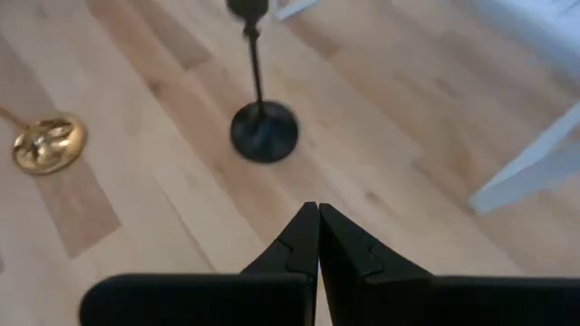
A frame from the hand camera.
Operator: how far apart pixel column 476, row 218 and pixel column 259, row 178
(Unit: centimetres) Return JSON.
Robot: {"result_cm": 20}
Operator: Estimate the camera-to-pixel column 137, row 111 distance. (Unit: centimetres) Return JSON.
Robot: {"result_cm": 31}
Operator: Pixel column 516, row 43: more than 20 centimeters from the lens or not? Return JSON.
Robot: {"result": true}
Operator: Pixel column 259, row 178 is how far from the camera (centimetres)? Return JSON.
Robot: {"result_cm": 28}
